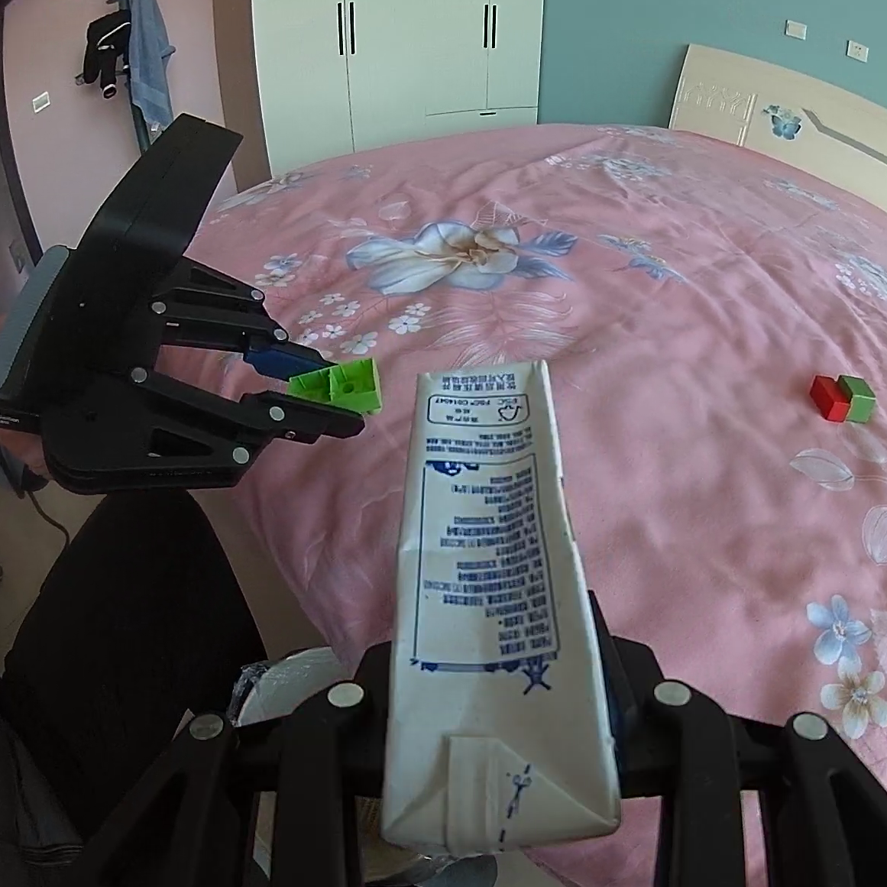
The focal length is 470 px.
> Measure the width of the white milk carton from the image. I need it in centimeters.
3.6 centimetres
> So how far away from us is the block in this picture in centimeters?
20.7 centimetres
